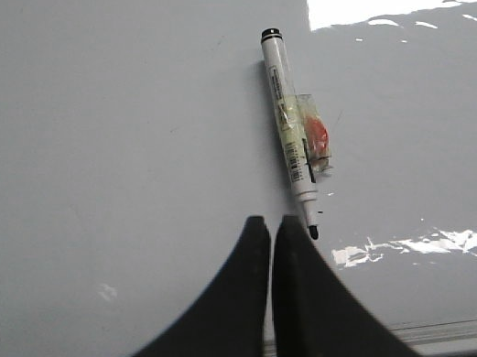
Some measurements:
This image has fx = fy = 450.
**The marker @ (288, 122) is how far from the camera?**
I'd say 27.5 cm.

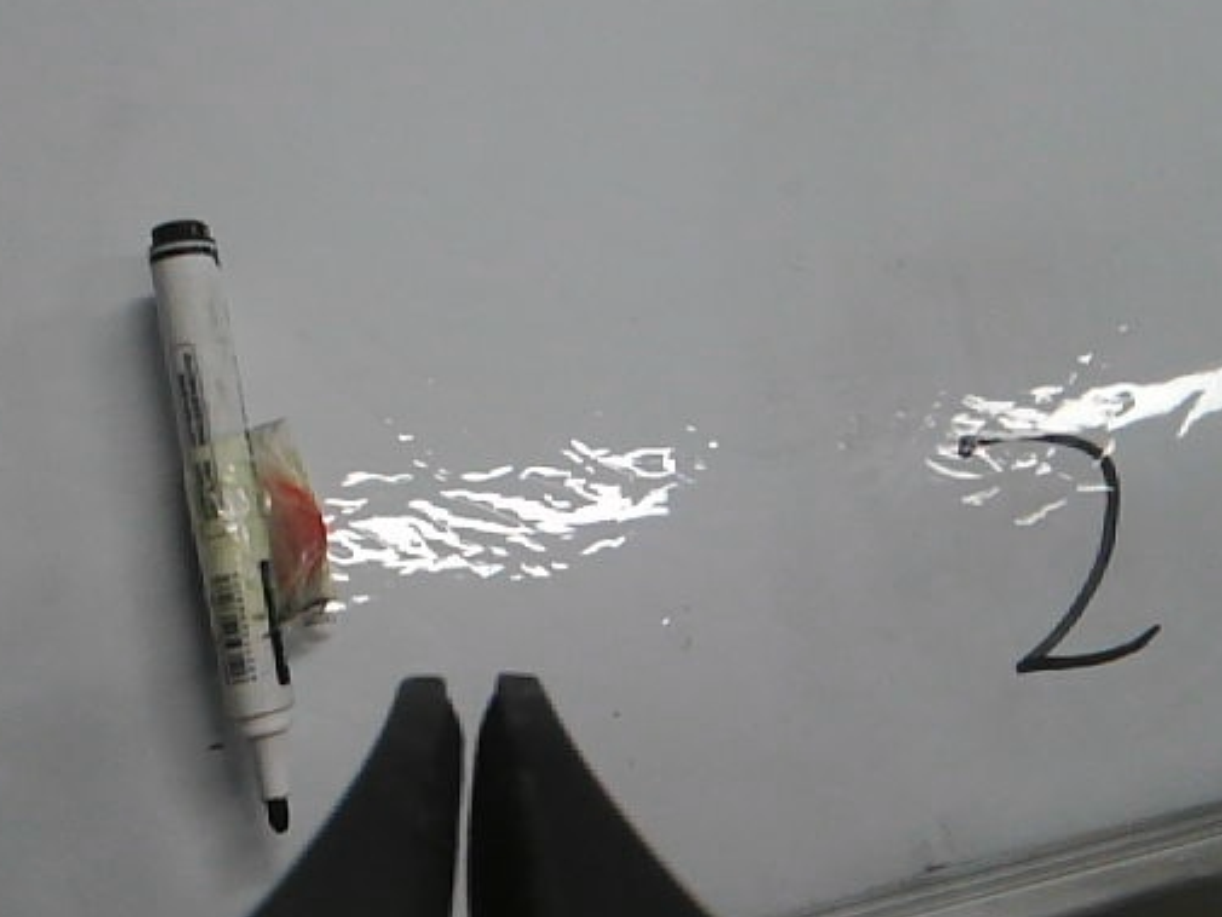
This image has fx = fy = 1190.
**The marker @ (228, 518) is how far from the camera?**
I'd say 26.2 cm.

